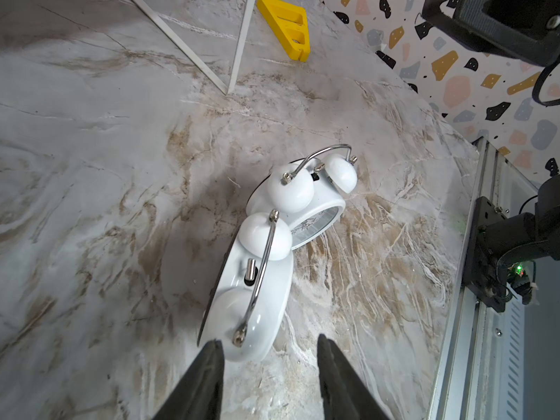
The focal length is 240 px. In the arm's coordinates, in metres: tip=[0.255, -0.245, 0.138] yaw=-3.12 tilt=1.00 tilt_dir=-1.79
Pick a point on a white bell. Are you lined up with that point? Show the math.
White bell: pixel (291, 197)
Where the gripper would land if lowered vertically: (248, 351)
Offset right in the picture ≈ 0.025 m
Offset up in the picture ≈ 0.090 m
Picture right, in the arm's axes = (cos(yaw), sin(yaw)) = (cos(-3.12), sin(-3.12)) = (-1.000, -0.022)
Picture up, in the arm's axes = (-sin(yaw), cos(yaw)) = (0.022, -1.000)
Move = offset right * picture right + offset up * picture up = 0.025 * (-1.000, -0.022) + 0.090 * (0.022, -1.000) = (-0.023, -0.091) m
Goal = tip + move = (0.255, -0.245) + (-0.023, -0.091) = (0.232, -0.336) m
Distance to move = sqrt((-0.023)^2 + (-0.091)^2) = 0.094 m
Lined up (within 0.02 m)? 0.094 >= 0.02, so no
